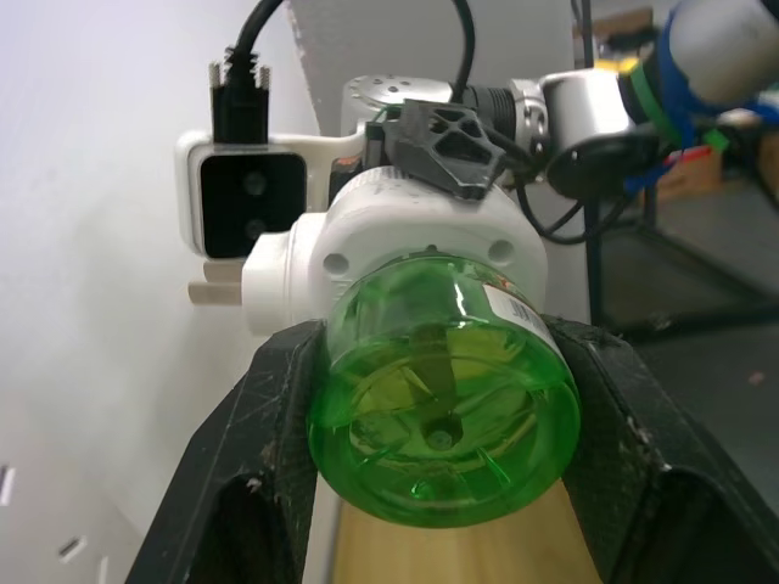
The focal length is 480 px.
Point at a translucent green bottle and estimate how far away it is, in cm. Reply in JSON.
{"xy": [444, 413], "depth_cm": 7.6}
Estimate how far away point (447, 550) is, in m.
0.376
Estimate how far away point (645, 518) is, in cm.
6.0
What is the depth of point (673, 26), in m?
0.244
